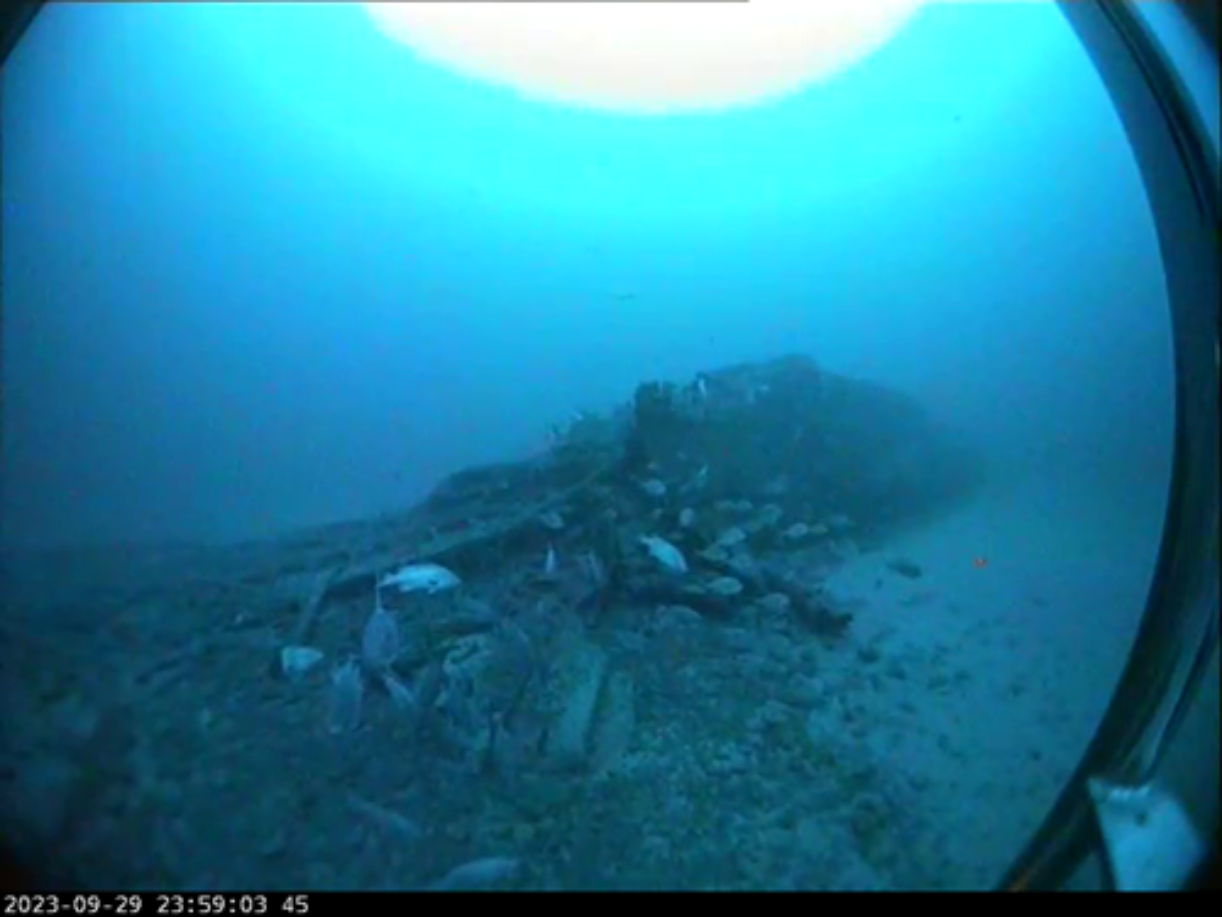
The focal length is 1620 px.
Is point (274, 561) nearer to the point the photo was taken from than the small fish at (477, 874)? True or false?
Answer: false
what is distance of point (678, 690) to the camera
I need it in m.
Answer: About 4.573 meters.
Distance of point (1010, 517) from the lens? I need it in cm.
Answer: Around 499.6 centimeters.
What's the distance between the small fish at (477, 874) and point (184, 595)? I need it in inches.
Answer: Looks like 60.5 inches.
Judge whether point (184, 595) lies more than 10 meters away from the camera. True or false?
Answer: false
